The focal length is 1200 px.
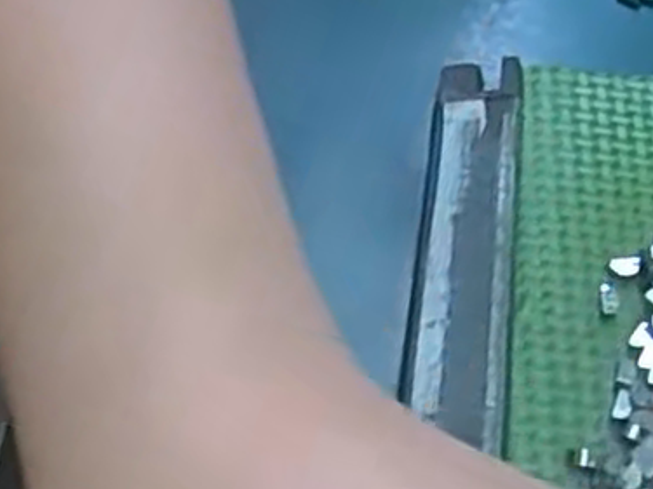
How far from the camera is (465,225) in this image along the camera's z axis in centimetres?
25.4

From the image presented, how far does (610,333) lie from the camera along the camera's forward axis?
0.246 metres

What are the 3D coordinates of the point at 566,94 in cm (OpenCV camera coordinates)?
(5.8, -3.6, 28.4)

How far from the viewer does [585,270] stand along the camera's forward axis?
0.256 m

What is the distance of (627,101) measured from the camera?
283 millimetres

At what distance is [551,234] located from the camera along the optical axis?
0.864ft

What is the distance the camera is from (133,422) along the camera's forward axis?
16.4 centimetres

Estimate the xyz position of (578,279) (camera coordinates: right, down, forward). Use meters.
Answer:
(0.054, 0.008, 0.255)

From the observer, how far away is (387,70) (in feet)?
0.999

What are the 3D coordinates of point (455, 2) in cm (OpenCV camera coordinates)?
(3.4, -6.4, 31.4)

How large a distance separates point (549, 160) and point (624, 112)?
25 mm

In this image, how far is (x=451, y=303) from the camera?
0.792 feet

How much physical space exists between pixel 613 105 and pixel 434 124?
0.144ft

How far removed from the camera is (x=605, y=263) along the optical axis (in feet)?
0.841

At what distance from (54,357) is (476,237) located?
10.5cm
